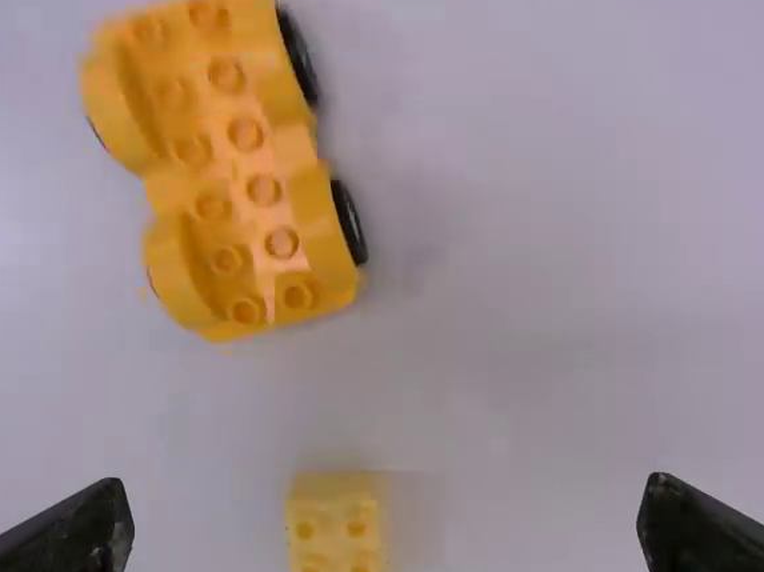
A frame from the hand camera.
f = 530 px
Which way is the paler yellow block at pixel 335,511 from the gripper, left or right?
left

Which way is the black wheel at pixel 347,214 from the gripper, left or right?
left

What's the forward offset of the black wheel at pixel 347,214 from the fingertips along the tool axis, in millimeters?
about 72 mm

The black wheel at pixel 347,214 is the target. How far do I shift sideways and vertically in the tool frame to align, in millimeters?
left 11 mm, up 34 mm

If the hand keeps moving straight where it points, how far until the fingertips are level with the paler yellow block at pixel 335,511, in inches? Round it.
about 2 in

